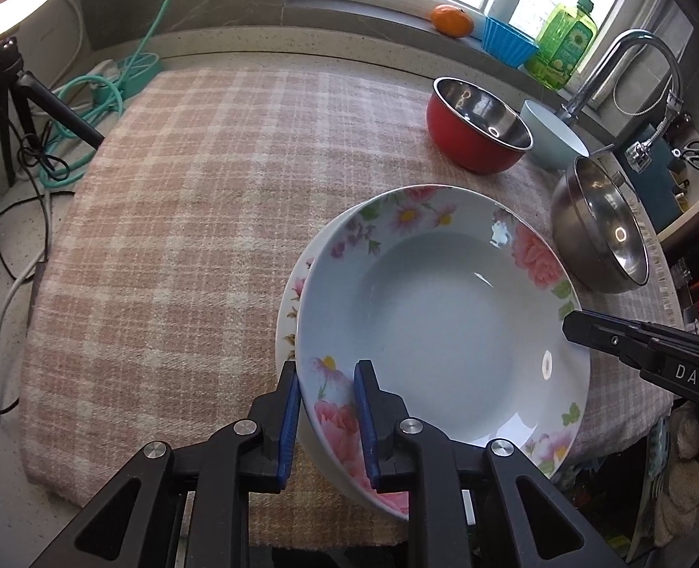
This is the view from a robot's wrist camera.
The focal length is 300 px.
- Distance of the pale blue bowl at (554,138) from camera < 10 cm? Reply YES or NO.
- NO.
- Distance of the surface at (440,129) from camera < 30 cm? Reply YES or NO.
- YES.
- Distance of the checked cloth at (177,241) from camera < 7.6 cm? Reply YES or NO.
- NO.
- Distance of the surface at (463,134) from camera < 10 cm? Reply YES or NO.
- NO.
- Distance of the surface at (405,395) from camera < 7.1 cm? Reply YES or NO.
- NO.
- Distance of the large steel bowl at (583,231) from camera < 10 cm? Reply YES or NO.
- NO.
